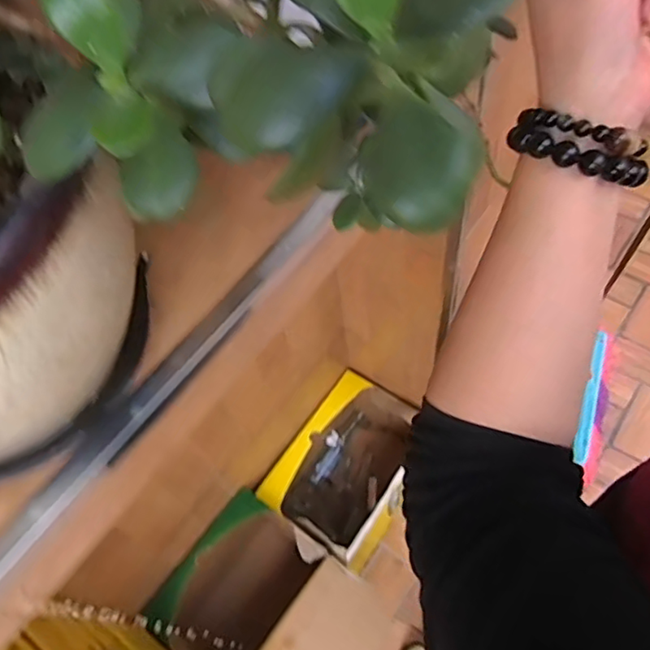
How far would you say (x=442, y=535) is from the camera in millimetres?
276

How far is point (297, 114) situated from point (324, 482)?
1.283 metres

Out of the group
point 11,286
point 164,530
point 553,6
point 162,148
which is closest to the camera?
point 162,148

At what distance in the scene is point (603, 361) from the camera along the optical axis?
1.326 metres

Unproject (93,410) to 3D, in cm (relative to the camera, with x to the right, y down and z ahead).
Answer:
(-15.1, 5.6, 38.2)

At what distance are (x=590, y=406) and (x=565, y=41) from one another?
116.0cm

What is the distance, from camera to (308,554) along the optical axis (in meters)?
1.051

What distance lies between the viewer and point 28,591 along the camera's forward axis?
1.223 ft

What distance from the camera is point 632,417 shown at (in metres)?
1.335

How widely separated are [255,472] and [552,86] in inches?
38.92

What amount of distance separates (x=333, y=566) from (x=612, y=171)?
945mm

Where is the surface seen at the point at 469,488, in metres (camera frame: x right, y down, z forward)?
(0.070, 0.079, 0.281)

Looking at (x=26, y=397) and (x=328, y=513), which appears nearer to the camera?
(x=26, y=397)

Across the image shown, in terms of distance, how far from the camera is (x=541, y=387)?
28.6 cm

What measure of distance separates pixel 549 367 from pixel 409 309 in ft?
2.556

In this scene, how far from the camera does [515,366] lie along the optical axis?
0.287m

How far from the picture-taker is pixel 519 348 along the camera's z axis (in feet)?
0.940

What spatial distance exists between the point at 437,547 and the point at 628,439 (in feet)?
4.004

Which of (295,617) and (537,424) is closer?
(537,424)

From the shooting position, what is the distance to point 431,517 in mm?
285

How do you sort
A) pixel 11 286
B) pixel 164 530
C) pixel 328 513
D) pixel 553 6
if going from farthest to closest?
pixel 328 513
pixel 164 530
pixel 553 6
pixel 11 286

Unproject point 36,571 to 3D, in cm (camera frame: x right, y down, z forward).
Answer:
(-18.4, 15.8, 37.3)

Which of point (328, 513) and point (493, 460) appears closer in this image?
point (493, 460)
